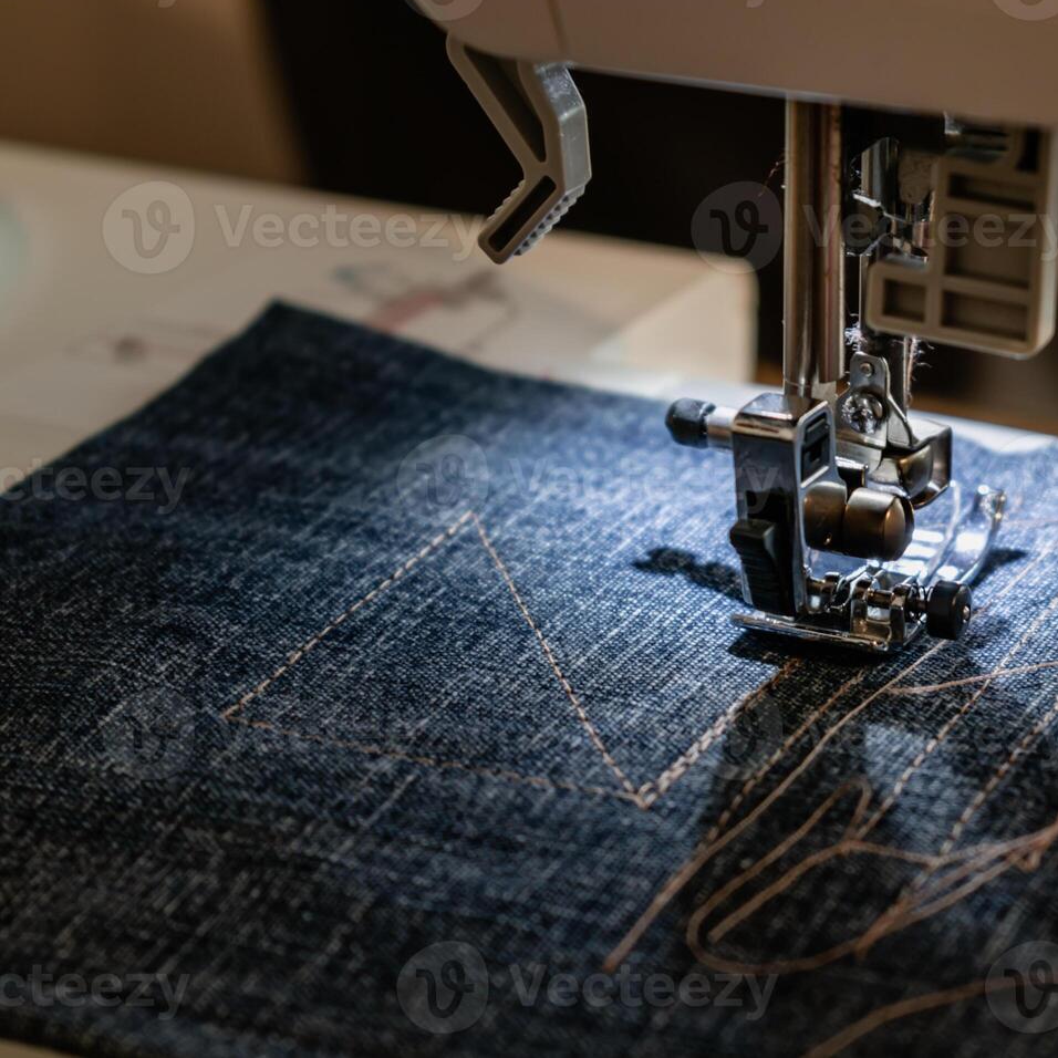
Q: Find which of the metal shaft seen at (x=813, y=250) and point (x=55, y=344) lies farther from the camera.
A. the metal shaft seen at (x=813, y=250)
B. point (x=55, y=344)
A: B
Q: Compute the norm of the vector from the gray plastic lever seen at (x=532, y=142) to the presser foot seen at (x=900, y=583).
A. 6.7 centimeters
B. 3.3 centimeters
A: A
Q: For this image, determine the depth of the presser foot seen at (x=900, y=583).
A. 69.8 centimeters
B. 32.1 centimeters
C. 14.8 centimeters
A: B
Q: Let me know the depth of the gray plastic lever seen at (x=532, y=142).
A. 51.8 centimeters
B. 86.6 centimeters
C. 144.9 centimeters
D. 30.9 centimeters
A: D
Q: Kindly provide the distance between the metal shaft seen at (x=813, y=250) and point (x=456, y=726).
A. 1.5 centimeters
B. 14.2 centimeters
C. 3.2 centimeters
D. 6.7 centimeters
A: D
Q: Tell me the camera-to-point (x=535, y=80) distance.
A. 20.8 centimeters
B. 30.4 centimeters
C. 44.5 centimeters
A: B
